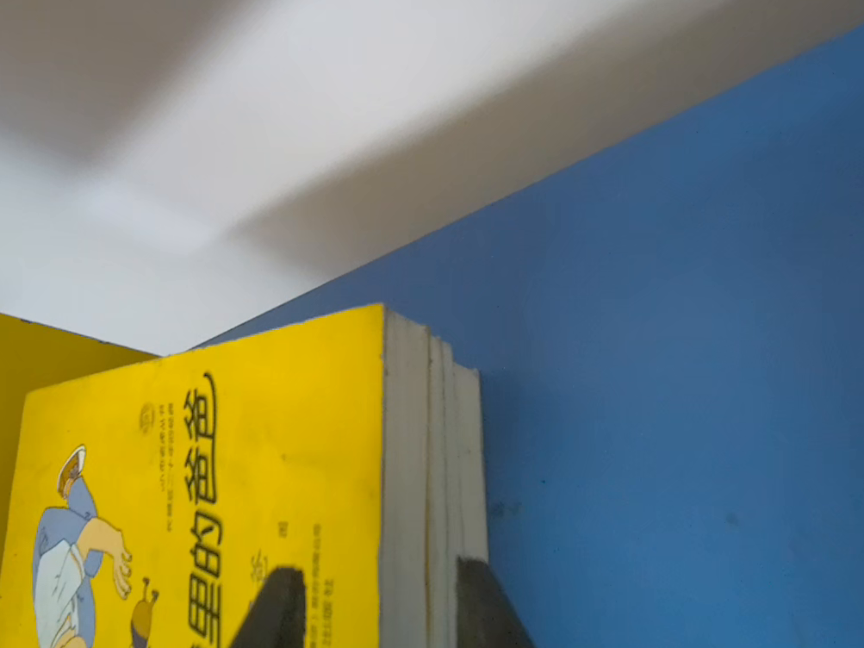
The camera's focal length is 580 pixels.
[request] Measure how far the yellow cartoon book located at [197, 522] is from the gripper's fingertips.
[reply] Measured at the fingertips, my distance to the yellow cartoon book located at [197, 522] is 0.083 metres.
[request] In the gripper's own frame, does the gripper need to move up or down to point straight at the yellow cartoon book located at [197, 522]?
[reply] To aim directly at the yellow cartoon book located at [197, 522], the end effector must shift, in its own frame, down.
